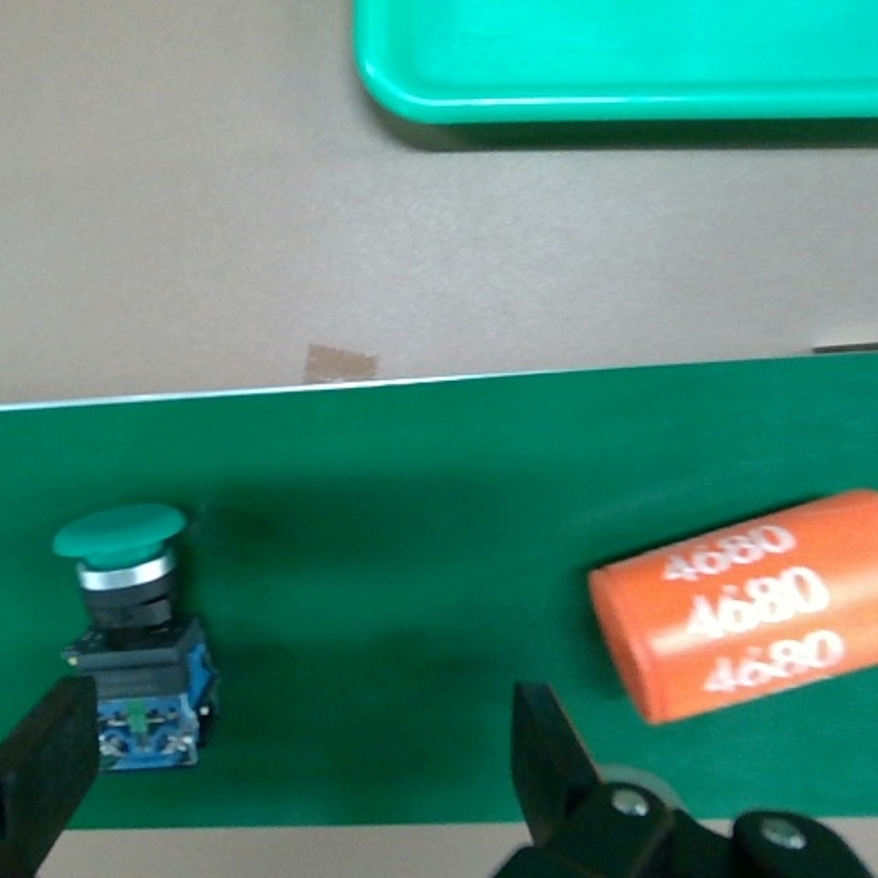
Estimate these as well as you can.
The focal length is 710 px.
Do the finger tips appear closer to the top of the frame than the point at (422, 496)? No.
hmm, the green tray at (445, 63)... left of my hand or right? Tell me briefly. That's right.
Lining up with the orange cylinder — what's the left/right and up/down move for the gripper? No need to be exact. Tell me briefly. You'd go 14 cm right and 1 cm up.
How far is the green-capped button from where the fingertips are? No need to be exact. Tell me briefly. My estimate: 8 cm.
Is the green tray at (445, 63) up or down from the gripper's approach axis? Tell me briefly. You'd move up.
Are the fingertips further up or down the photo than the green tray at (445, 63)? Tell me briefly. The fingertips are further down in the photo.
